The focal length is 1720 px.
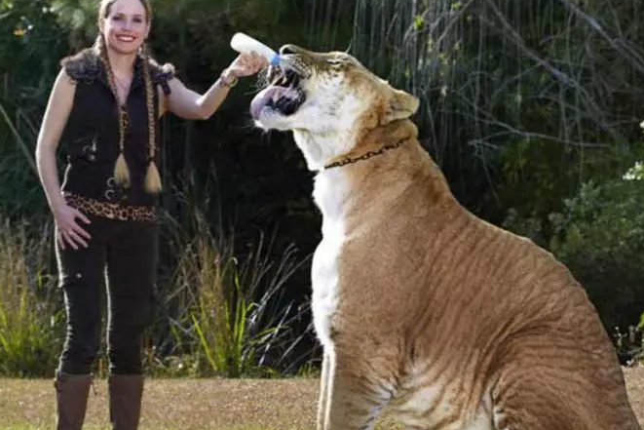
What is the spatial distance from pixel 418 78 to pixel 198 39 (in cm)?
253

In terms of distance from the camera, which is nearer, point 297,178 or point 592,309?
point 592,309

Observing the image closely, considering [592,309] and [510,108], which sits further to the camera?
[510,108]

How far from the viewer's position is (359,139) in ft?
23.7

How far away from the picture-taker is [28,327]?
13.6 m

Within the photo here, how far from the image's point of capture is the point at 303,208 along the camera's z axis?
16.8 meters

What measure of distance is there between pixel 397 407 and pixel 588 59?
26.3 feet

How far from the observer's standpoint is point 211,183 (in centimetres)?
1689

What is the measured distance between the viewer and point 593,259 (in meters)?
14.4

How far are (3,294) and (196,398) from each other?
9.65ft

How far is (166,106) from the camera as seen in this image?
7654 millimetres

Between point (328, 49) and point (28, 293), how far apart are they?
334 centimetres

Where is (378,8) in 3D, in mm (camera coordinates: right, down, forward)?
(471, -1723, 14289)

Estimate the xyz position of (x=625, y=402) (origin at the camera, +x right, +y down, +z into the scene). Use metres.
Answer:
(1.28, 0.79, 7.22)

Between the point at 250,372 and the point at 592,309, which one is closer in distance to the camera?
the point at 592,309

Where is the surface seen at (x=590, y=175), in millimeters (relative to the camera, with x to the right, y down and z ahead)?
(2402, -348, 15294)

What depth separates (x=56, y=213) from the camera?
7.13 m

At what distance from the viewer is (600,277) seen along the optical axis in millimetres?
14387

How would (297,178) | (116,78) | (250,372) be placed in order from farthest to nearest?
(297,178) > (250,372) > (116,78)

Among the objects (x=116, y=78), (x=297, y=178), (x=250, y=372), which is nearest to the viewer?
(x=116, y=78)

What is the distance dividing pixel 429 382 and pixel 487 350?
0.29 metres

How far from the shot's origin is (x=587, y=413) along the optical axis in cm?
709

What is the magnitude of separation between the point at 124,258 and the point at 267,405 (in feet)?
12.2
